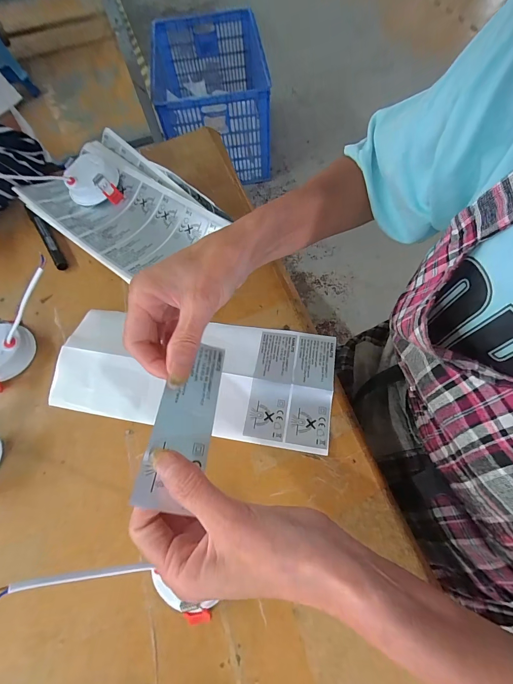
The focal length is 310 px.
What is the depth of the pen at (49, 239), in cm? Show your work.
Edges: (29, 209), (62, 271)
Actual span across the line of sight ≈ 9.6 cm
Span in pixels = √((62 − 29)² + (271 − 209)²) = 70 px
Depth = focal length × actual span ÷ span in pixels = 310 × 9.6 ÷ 70 = 42.5 cm
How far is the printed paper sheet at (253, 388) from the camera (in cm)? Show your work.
Edges: (59, 352), (333, 397)
Actual span across the line of sight ≈ 29.9 cm
Span in pixels = √((333 − 59)² + (397 − 352)²) = 278 px
Depth = focal length × actual span ÷ span in pixels = 310 × 29.9 ÷ 278 = 33.3 cm
